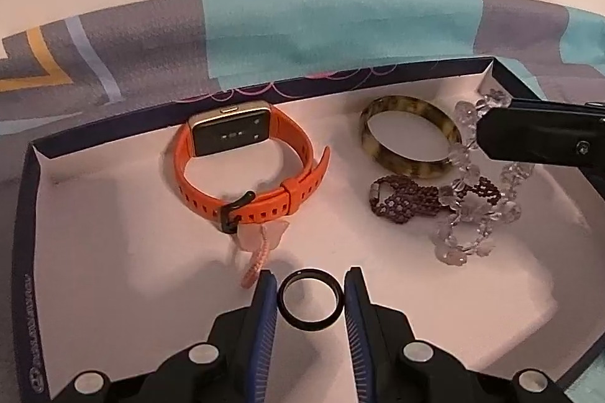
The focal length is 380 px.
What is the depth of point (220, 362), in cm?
7.4
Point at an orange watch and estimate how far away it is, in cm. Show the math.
Position in the image: (247, 123)
Edges: (187, 121), (298, 208)
Size in pixels = sqrt((298 - 187)^2 + (208 - 121)^2) = 141 px
Actual size ≈ 6.7 cm
Distance = focal length * actual size / size in pixels = 380 * 6.7 / 141 = 18.1 cm
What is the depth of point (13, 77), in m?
0.196
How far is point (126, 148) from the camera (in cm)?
17.5
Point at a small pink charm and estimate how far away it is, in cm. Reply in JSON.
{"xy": [258, 238], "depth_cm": 16.0}
